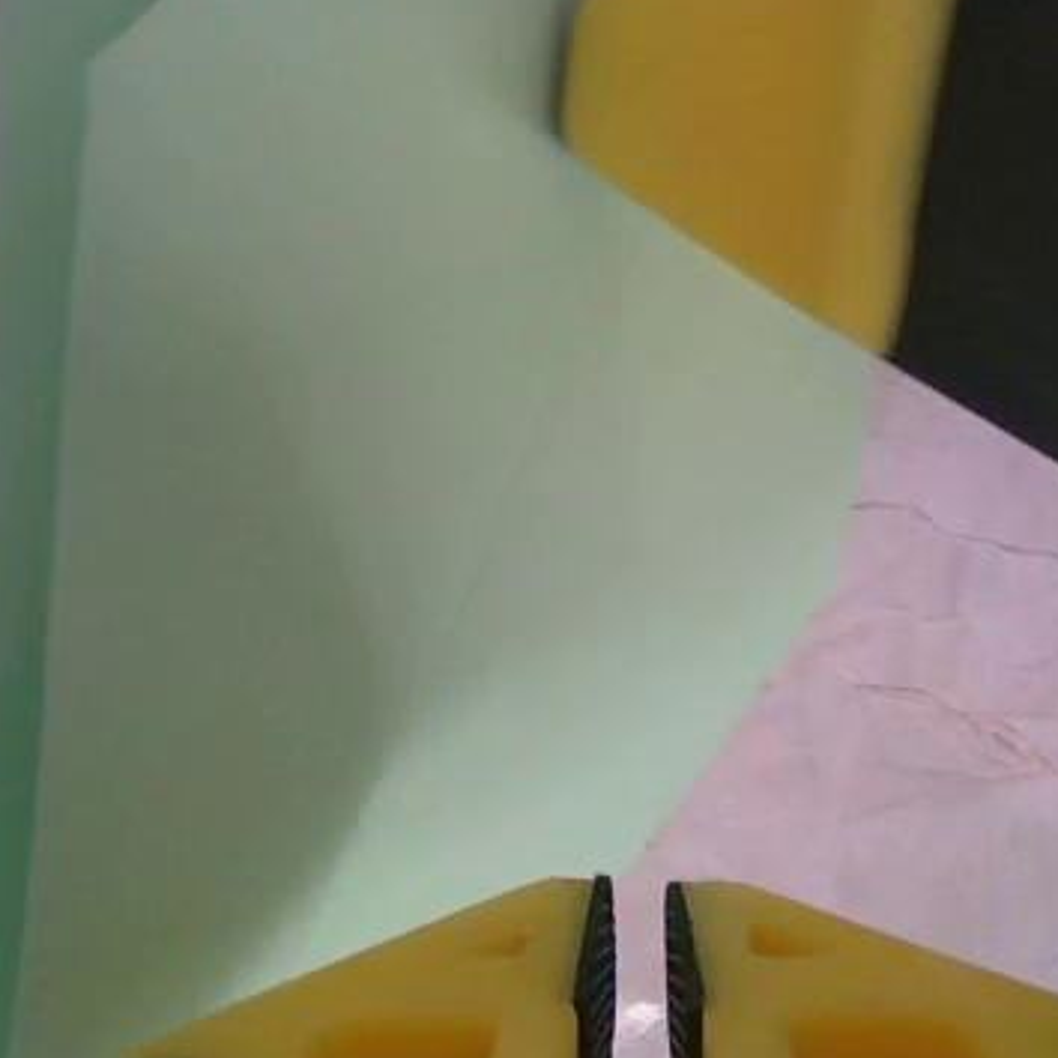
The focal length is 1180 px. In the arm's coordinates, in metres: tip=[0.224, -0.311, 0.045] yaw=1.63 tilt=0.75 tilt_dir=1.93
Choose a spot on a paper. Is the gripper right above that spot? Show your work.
Paper: at (455, 479)
Spot straight below the gripper: (435, 805)
Error right in the image ≈ 0.003 m
Error up in the image ≈ 0.032 m
Image right, in the arm's axes = (cos(yaw), sin(yaw)) = (cos(1.63), sin(1.63)) = (-0.059, 0.998)
Image up, in the arm's axes = (-sin(yaw), cos(yaw)) = (-0.998, -0.059)
Move = error right × image right + error up × image up = 0.003 × (-0.059, 0.998) + 0.032 × (-0.998, -0.059) = (-0.032, 0.001) m
New position = tip + move = (0.224, -0.311) + (-0.032, 0.001) = (0.192, -0.310) m
Length of the move = √((-0.032)² + 0.001²) = 0.032 m
Lined up (within 0.02 m)? 0.032 ≥ 0.02, so no
